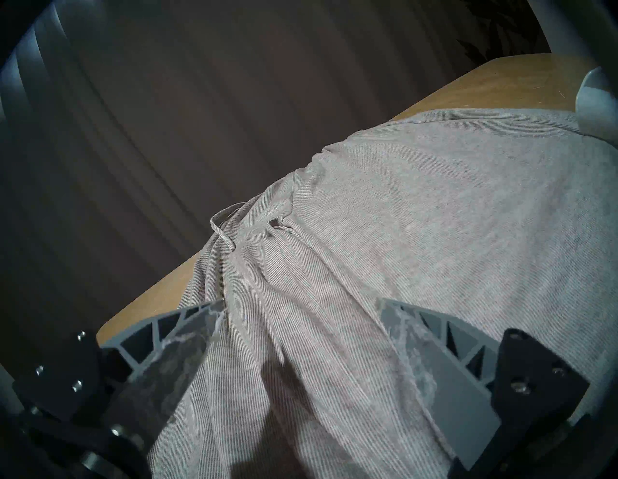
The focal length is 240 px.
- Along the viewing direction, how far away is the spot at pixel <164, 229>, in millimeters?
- 1059 mm.
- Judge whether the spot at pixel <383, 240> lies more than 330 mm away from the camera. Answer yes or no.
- No.
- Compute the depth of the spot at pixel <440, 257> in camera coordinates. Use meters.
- 0.132 m.
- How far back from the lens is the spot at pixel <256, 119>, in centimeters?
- 97.5 cm.
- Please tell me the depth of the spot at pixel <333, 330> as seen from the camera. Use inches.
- 5.0 in.
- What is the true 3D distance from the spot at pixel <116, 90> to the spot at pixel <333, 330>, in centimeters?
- 126.5 cm.
